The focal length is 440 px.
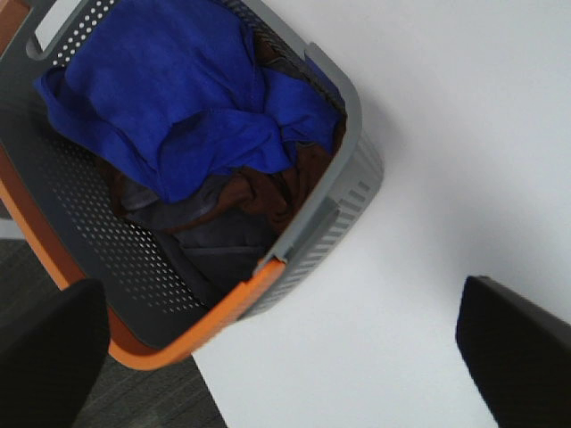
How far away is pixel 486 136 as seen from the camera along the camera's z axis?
1.402ft

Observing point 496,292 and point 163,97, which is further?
point 163,97

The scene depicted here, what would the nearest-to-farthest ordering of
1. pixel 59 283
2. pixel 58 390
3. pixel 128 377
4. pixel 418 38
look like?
pixel 58 390 → pixel 59 283 → pixel 418 38 → pixel 128 377

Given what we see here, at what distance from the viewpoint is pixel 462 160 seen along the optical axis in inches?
17.00

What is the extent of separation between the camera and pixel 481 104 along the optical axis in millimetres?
434

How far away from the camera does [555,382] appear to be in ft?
0.275

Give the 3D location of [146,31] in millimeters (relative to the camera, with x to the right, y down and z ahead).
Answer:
(-151, -180, 490)

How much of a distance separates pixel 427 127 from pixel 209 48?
23.4 centimetres

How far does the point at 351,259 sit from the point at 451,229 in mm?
103

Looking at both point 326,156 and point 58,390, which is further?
point 326,156

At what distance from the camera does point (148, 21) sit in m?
0.488

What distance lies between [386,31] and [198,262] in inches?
12.57

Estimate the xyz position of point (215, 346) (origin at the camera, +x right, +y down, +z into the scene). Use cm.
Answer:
(-7.8, 17.3, 50.3)

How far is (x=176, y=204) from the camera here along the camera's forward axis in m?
0.468

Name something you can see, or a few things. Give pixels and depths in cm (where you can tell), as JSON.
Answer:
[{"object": "orange band", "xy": [179, 342]}, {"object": "towel", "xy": [170, 99], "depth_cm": 49.1}, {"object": "dark grey cloth", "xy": [215, 242], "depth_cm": 44.6}, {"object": "brown cloth", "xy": [268, 191], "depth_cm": 45.5}]

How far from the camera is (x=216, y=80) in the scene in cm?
46.8

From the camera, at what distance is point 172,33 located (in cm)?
47.1

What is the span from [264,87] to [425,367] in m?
0.315
